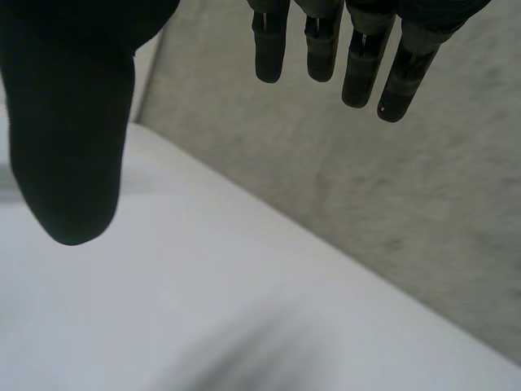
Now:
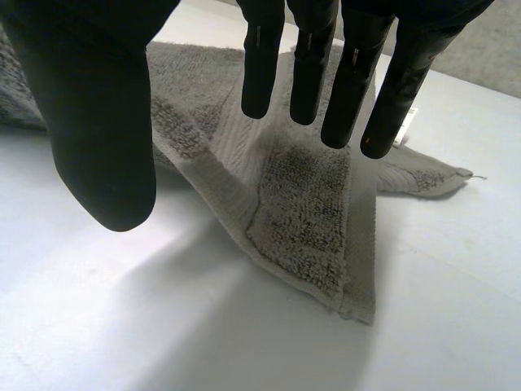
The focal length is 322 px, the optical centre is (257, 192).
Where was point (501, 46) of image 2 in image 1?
[444, 276]
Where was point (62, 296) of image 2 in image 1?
out of view
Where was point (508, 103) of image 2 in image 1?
[452, 341]
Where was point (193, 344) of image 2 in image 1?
out of view
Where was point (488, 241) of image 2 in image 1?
out of view
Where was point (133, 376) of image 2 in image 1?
out of view
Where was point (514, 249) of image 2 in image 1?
out of view
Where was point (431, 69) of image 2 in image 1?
[383, 278]
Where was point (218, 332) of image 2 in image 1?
out of view
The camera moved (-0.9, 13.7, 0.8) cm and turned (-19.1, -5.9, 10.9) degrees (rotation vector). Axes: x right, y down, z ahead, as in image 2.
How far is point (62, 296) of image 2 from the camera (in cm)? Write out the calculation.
Match in image 1: out of view, so can't triangulate
Estimated depth ≈ 12.4 cm
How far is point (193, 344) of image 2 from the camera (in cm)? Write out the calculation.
Match in image 1: out of view, so can't triangulate
Estimated depth ≈ 11.8 cm
